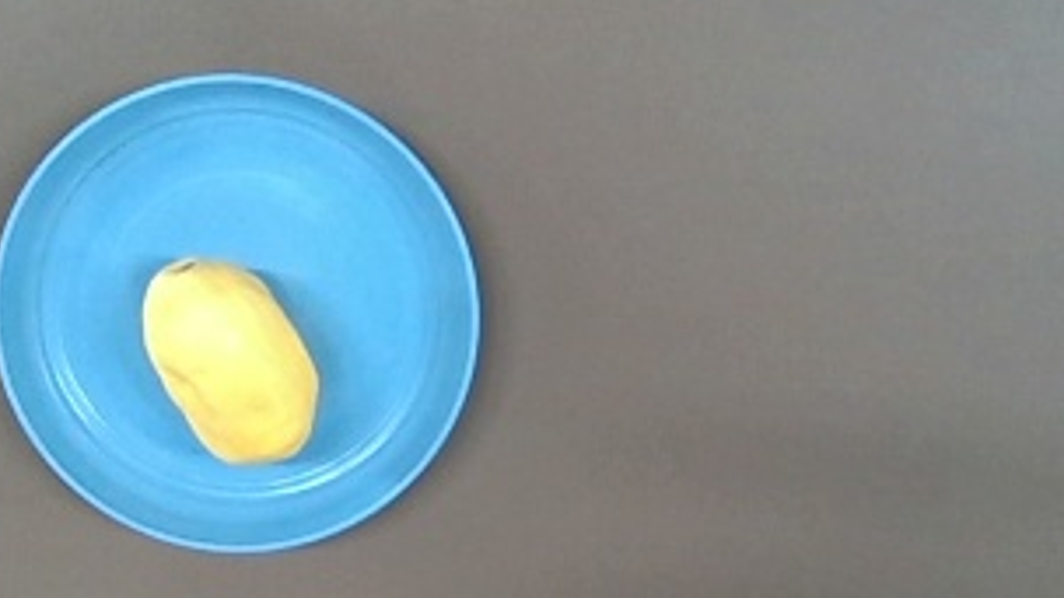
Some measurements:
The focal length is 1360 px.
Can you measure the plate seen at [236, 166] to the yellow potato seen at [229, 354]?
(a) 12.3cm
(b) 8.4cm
b
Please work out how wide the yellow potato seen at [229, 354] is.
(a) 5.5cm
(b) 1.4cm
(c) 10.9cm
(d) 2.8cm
a
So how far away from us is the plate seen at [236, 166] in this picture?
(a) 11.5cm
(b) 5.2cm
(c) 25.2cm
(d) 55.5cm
d
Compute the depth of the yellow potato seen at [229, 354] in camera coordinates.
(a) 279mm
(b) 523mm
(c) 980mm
b
